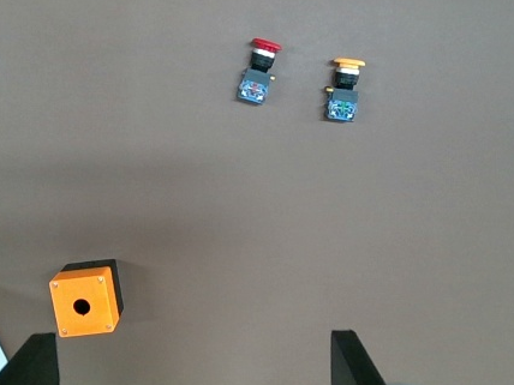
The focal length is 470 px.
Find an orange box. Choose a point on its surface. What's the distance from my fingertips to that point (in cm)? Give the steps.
Where the fingertips would meet: pixel (194, 340), depth ≈ 16.4 cm
Orange box: pixel (87, 300), depth ≈ 58.9 cm
Ahead = object depth - fingertip depth = 58.9 - 16.4 = 42.5 cm
Right of the fingertips ≈ -16.5 cm
Down from the fingertips ≈ 10.5 cm
Straight-line distance = √(ahead² + right² + down²) = √(42.5² + (-16.5)² + 10.5²) = 46.8 cm
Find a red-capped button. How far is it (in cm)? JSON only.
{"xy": [258, 42], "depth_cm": 57.3}
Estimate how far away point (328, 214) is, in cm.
62.7
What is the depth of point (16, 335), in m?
0.659
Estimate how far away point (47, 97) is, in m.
0.606
